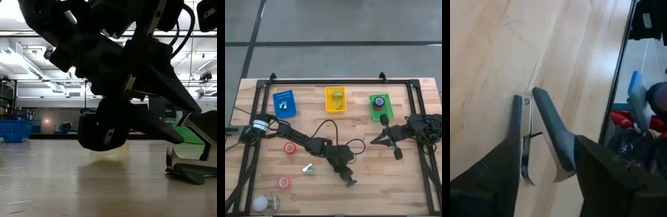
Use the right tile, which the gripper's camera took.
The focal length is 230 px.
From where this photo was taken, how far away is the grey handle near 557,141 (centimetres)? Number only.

10.6

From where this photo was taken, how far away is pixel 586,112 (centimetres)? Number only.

21.6

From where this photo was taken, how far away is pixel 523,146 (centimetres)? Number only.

12.3

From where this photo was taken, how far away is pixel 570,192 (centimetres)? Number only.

19.0

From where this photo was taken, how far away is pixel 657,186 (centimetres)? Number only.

6.4

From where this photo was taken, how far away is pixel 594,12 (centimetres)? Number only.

21.1

